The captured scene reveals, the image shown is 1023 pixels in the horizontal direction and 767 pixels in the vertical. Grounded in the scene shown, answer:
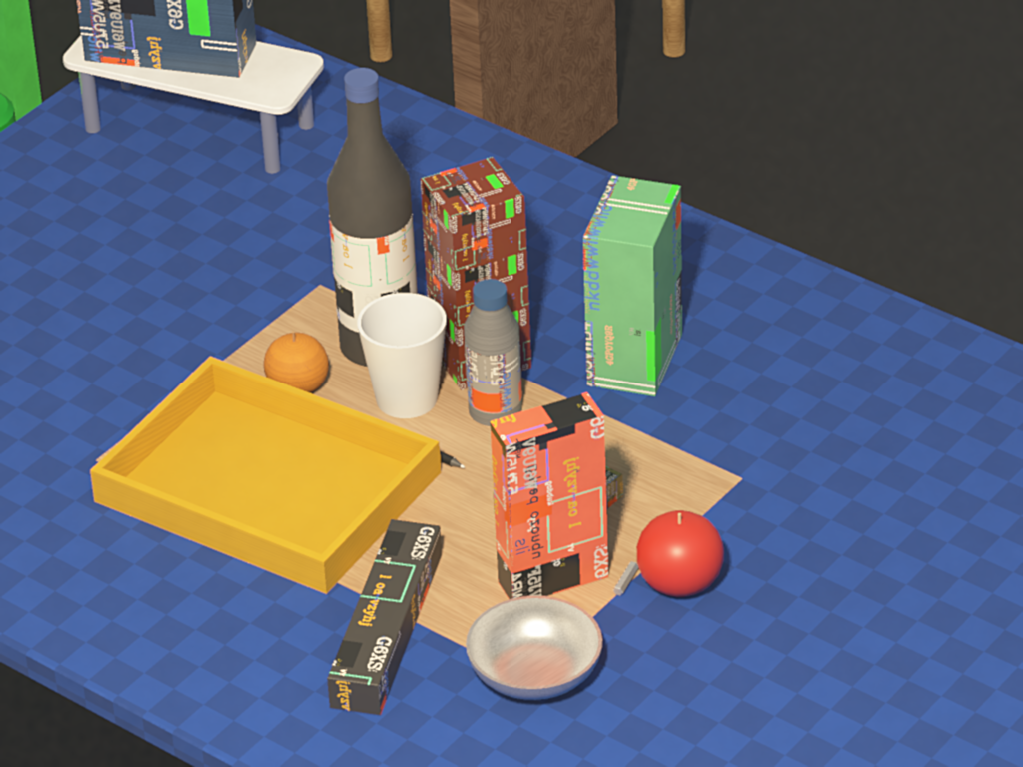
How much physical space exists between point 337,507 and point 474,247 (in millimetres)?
265

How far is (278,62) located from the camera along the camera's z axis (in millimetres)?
3978

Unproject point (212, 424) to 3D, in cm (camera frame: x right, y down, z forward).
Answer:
(-27.3, 3.8, 366.9)

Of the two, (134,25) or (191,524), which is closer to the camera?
(191,524)

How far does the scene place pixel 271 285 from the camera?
3.834 meters

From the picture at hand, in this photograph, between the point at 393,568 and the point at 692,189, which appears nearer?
the point at 393,568

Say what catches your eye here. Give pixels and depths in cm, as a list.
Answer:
- cup [403,352]: 360.8 cm
- box [474,251]: 360.8 cm

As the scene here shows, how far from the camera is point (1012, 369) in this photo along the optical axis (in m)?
3.697

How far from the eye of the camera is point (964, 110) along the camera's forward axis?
5061mm

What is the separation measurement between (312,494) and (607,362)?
0.304 metres

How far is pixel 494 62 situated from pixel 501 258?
1.173 metres

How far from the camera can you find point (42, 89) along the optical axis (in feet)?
16.953

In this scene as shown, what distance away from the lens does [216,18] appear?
391.8cm

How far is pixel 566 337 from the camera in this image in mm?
3756

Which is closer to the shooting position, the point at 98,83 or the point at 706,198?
the point at 98,83

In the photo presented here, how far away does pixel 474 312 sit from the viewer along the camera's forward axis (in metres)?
3.598

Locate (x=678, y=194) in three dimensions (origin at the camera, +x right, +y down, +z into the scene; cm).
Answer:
(15.2, -17.2, 364.1)

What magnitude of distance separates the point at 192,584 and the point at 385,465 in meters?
0.223
